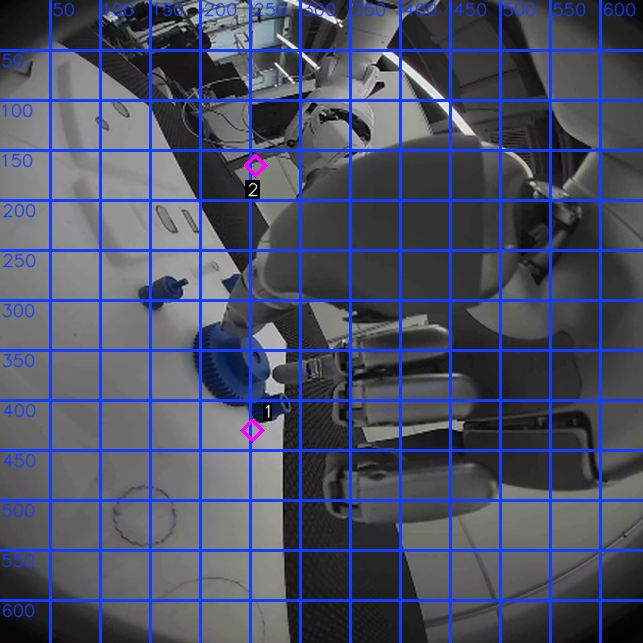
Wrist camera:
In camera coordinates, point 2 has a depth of 1093 mm.
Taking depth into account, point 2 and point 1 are 1524 mm apart.
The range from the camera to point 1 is 130 mm.
